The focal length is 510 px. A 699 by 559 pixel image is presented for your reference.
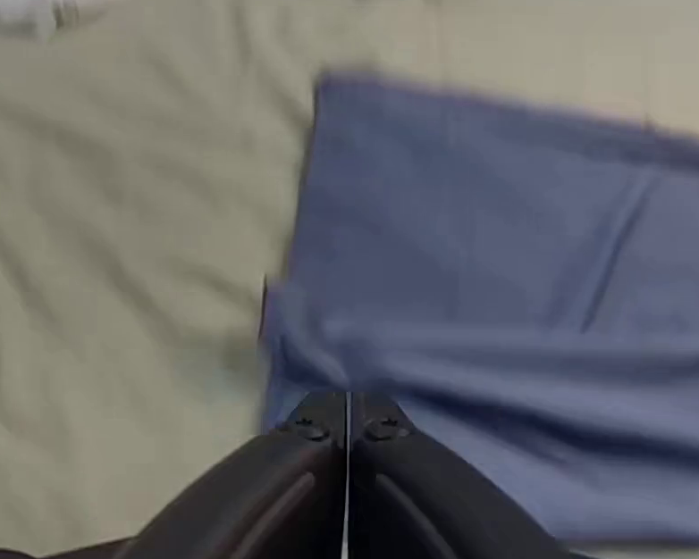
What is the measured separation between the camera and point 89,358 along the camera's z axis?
23.2 centimetres

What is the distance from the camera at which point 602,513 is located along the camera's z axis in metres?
0.214

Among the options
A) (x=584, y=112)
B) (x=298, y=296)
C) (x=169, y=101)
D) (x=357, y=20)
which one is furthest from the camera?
(x=357, y=20)

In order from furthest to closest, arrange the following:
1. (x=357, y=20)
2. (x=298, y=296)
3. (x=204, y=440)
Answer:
(x=357, y=20) > (x=298, y=296) > (x=204, y=440)

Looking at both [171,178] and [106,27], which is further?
[106,27]

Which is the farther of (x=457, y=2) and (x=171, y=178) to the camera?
(x=457, y=2)

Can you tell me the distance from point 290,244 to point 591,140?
0.841 ft

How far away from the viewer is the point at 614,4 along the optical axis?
1.761ft

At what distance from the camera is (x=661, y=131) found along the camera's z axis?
0.382 meters

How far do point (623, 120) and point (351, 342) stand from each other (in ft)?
1.033

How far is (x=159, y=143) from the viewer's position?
0.316 meters

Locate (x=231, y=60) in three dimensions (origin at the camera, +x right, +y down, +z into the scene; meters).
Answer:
(-0.097, -0.175, 0.375)

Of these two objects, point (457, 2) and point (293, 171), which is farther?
point (457, 2)

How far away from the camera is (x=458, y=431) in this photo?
23.3 centimetres

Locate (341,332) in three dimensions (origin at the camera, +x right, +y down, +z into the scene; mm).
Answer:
(-4, 27, 253)

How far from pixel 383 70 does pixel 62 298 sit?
293mm

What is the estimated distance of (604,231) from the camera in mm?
311

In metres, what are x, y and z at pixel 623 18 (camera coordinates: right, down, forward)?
(0.350, -0.315, 0.515)

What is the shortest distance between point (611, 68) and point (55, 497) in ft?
1.831

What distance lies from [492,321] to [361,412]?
0.593 feet

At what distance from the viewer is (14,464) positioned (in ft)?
0.649

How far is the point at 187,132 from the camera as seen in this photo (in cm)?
32.4

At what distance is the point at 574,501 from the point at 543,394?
0.058 meters
